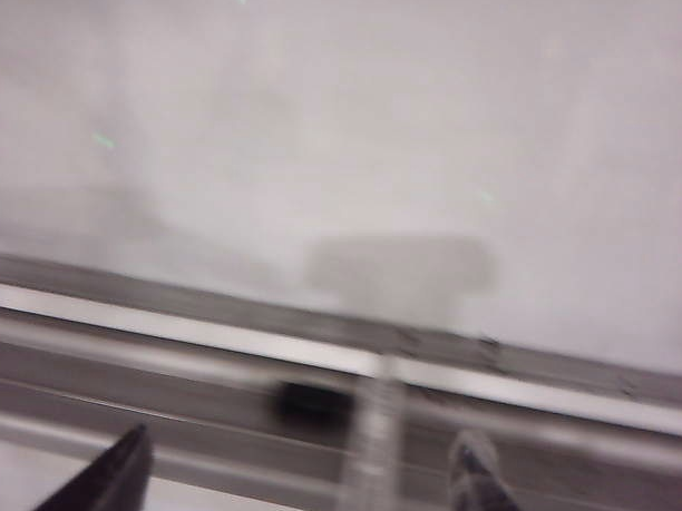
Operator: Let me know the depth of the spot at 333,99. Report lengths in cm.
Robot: About 19.2 cm from the camera.
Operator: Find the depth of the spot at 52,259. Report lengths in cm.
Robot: Maybe 26.2 cm.
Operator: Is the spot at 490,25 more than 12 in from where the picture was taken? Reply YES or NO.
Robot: NO
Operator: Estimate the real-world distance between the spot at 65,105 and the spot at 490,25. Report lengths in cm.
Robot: Around 17.3 cm, point to point.
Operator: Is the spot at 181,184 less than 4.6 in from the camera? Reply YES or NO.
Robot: NO
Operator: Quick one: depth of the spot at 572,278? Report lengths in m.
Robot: About 0.211 m.
